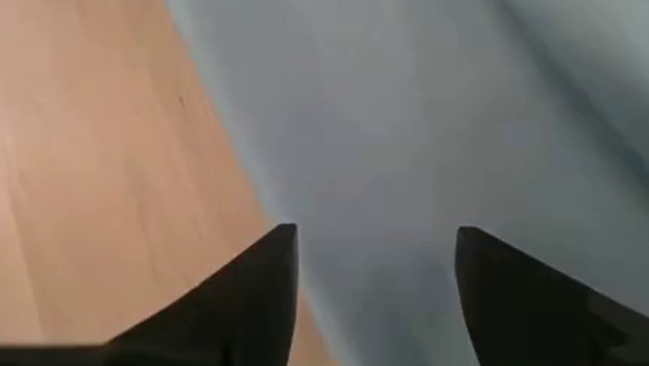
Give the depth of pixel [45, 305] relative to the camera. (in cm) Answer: about 15.6 centimeters
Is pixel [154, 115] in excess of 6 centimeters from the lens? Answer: yep
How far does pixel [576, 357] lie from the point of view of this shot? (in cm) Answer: about 6.2 centimeters
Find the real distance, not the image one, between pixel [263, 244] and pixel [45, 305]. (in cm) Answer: about 10.3 centimeters
